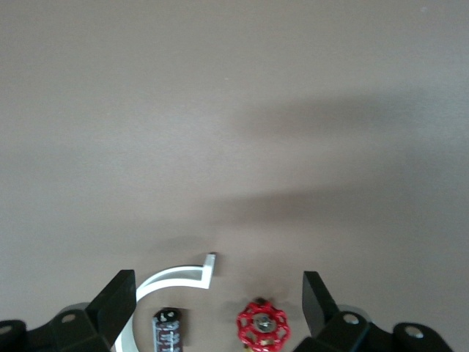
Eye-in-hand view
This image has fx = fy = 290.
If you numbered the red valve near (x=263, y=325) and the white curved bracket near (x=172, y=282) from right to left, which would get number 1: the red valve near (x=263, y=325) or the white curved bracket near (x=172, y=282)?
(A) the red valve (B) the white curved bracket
A
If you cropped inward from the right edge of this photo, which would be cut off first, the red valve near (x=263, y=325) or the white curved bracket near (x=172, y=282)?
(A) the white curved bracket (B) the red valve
B
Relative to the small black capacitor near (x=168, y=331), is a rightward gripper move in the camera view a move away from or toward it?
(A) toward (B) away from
B
